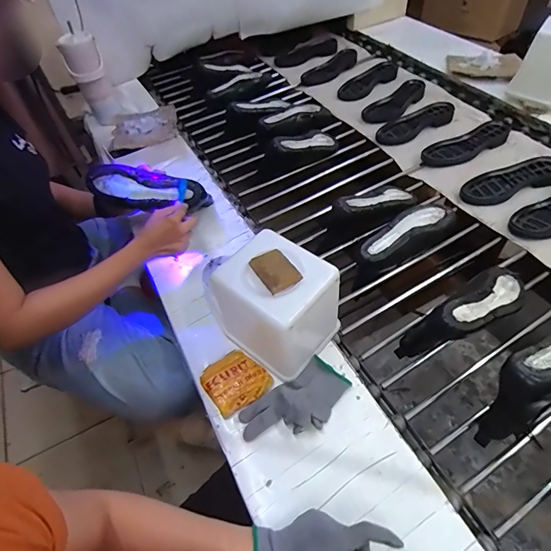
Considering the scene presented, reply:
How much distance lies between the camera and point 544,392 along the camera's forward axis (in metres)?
0.52

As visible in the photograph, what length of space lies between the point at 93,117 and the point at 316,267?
1.05 m

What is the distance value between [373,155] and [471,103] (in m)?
0.41

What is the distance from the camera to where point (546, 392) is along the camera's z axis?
1.706 feet

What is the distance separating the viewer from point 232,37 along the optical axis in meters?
1.31

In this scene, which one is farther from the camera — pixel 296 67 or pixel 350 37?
pixel 350 37

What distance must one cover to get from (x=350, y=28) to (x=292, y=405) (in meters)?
1.53

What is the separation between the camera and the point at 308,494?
505 mm

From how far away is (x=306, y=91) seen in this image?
1.29 m

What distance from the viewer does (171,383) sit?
685mm

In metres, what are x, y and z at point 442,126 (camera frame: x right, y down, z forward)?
(0.465, -0.414, 1.054)

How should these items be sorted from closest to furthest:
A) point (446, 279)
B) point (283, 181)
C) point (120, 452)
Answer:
1. point (446, 279)
2. point (283, 181)
3. point (120, 452)

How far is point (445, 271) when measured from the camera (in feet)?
2.45

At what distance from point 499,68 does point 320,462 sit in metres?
1.28

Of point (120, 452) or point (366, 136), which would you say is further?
point (120, 452)

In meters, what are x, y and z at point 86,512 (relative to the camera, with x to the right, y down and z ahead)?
(-0.185, 0.232, 0.370)

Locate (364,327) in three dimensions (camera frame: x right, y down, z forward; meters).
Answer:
(0.166, 0.098, 0.709)

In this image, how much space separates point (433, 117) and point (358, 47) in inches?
24.86

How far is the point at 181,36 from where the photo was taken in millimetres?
1208

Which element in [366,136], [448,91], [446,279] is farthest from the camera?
[448,91]

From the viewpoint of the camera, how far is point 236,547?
16.82 inches

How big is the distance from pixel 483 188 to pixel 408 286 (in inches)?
13.84
